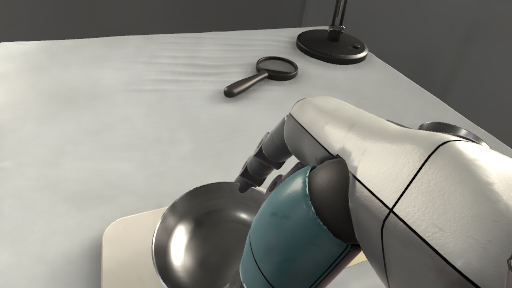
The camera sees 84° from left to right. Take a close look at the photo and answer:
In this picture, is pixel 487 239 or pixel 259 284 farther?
pixel 259 284

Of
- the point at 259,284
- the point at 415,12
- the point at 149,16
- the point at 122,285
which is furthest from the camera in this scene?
the point at 149,16

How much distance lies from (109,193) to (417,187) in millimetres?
320

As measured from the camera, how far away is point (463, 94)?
1.029m

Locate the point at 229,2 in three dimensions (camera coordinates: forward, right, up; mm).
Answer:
(1678, -156, 835)

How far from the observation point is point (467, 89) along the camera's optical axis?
101.3 cm

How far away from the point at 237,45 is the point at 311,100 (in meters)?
0.544

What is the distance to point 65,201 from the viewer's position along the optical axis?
303mm

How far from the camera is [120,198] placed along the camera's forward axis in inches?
12.32

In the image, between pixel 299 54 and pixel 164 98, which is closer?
pixel 164 98

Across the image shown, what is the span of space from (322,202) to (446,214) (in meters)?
0.036

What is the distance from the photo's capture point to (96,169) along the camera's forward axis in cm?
33.9

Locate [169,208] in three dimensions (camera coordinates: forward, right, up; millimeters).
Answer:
(216, -66, -49)

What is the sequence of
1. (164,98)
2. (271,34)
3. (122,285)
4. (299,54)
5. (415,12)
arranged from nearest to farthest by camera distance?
1. (122,285)
2. (164,98)
3. (299,54)
4. (271,34)
5. (415,12)

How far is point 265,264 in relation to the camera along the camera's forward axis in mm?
103

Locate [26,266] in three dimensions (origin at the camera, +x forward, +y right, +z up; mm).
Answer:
(250, -202, -108)

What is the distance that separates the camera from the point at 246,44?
0.652 meters

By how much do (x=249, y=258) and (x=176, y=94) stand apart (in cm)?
40.7

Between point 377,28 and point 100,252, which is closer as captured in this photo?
point 100,252

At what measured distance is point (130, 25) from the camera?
1.568 m

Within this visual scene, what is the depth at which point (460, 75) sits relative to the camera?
3.370 feet

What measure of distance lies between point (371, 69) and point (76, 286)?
0.617m

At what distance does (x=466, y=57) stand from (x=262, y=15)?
1181 millimetres
